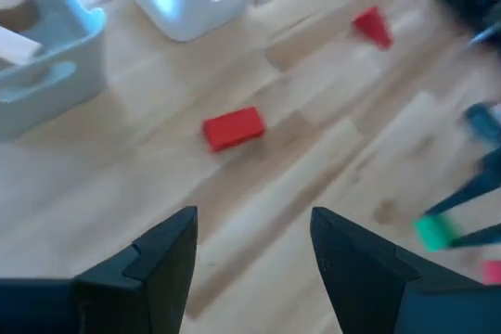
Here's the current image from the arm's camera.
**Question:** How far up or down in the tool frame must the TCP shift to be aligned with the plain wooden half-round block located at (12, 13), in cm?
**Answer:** You'd move 9.7 centimetres up.

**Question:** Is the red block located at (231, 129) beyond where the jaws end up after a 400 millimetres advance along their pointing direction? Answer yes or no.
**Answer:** No.

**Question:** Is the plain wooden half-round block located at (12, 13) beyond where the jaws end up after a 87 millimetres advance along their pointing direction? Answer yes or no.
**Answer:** Yes.

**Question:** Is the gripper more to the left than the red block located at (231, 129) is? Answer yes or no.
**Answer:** No.

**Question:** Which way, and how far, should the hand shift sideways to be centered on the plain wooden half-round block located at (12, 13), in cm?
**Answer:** 21.3 centimetres to the left, more or less.

